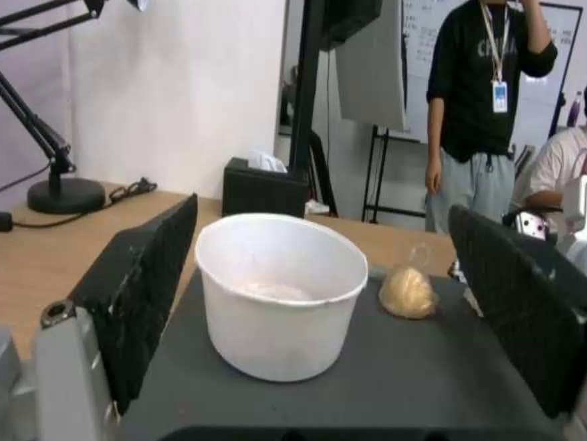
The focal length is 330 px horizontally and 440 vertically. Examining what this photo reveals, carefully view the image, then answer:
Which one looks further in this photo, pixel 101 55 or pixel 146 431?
pixel 101 55

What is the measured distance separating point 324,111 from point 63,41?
2.39 metres

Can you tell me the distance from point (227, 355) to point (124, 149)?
0.67 metres

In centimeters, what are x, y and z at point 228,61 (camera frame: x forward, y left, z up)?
(82.7, 16.4, 30.5)

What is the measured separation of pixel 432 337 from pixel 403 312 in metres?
0.05

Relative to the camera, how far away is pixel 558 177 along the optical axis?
187.4cm

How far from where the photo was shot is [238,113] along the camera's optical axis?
0.85 m

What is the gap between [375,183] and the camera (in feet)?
10.06

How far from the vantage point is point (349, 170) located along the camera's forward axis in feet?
10.25

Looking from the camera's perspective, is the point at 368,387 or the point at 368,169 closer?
the point at 368,387

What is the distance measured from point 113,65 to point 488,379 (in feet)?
3.10

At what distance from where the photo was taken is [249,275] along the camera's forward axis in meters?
0.52

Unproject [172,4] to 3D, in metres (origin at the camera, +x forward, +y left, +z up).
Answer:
(0.799, 0.299, 0.403)

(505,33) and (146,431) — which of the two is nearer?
(146,431)

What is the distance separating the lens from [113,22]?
80.6cm

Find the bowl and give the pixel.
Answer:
[279,294]

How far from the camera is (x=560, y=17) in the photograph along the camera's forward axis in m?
2.68

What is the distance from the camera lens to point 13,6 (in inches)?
31.15
